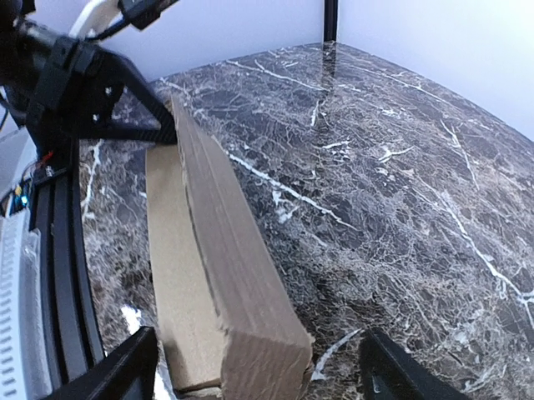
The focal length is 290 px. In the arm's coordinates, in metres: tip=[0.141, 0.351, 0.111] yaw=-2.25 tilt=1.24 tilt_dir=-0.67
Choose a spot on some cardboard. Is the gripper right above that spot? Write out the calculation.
Cardboard: pixel (234, 337)
Going straight down, the gripper lands at: (260, 345)
Offset right in the image: about -0.007 m
Offset up in the image: about -0.001 m
Image right, in the arm's axes = (cos(yaw), sin(yaw)) = (cos(-2.25), sin(-2.25)) = (-0.628, -0.778)
Image up, in the arm's axes = (-sin(yaw), cos(yaw)) = (0.778, -0.628)
Move = offset right * image right + offset up * image up = -0.007 * (-0.628, -0.778) + (-0.001) * (0.778, -0.628) = (0.004, 0.006) m
New position = tip + move = (0.141, 0.351) + (0.004, 0.006) = (0.145, 0.357) m
Distance to move = sqrt(0.004^2 + 0.006^2) = 0.007 m
Lined up (within 0.02 m)? 0.007 < 0.02, so yes
